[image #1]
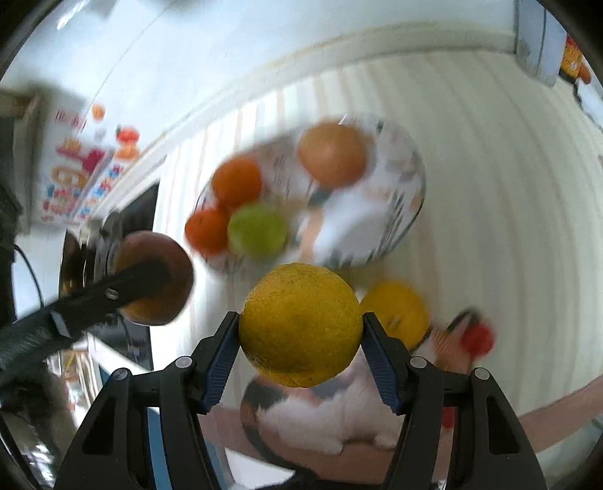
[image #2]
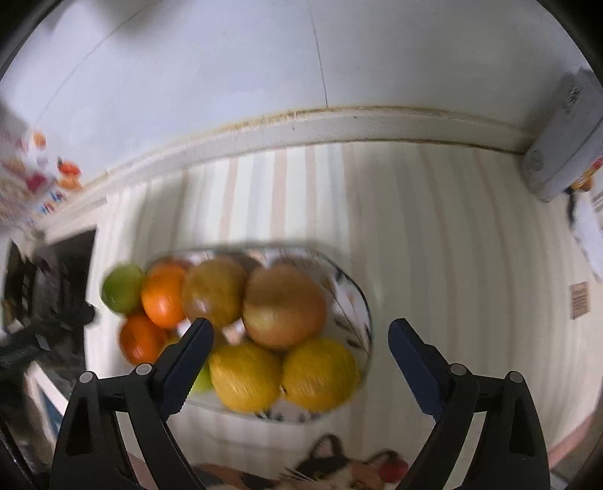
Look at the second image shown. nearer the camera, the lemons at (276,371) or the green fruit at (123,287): the lemons
